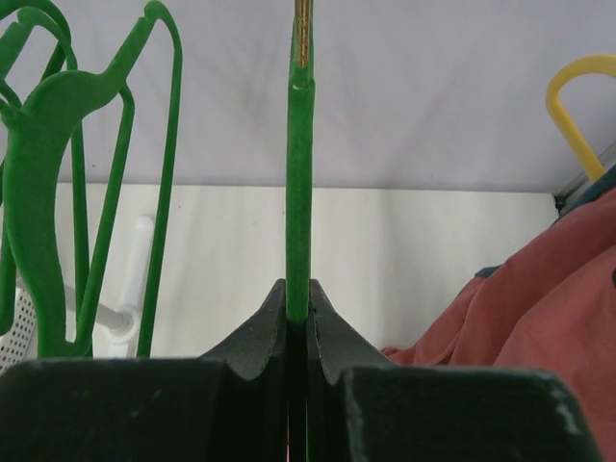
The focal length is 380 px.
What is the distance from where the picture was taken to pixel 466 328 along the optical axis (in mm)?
396

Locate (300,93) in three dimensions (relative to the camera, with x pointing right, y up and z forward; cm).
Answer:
(-0.2, 3.3, 8.9)

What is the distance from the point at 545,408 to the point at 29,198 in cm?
16.2

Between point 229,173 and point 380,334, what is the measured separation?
1.224 ft

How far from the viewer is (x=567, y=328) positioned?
0.896 feet

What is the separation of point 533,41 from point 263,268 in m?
0.471

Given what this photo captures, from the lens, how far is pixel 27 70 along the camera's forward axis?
0.483m

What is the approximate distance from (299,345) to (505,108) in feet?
1.764

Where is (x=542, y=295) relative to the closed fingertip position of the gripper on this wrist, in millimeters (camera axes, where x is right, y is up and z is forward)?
(189, -28, 147)

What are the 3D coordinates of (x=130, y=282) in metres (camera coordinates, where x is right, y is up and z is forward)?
(-0.279, -0.076, 0.590)

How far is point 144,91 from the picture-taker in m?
0.510

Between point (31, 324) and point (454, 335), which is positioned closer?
point (454, 335)

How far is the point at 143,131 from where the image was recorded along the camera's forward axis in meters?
0.581

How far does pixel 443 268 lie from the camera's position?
2.018 ft

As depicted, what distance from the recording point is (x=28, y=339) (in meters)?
0.563

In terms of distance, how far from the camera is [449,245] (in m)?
0.633

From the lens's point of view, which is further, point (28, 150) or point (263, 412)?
point (28, 150)

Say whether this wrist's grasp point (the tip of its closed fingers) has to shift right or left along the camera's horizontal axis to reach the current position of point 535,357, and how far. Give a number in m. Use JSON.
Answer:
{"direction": "right", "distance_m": 0.176}

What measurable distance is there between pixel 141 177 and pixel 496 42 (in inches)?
23.40

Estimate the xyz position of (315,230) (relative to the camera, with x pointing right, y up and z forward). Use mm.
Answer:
(13, 6, 650)

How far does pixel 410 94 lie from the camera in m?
0.500

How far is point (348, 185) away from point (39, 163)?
0.577 m

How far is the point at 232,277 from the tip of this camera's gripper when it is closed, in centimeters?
48.1

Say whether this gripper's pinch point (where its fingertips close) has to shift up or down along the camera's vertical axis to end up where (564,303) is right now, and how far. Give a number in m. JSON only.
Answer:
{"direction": "down", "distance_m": 0.030}

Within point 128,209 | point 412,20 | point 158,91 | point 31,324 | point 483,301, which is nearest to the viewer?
point 483,301

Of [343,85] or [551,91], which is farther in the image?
[343,85]

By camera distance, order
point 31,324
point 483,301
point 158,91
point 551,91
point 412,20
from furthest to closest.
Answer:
1. point 31,324
2. point 158,91
3. point 412,20
4. point 483,301
5. point 551,91
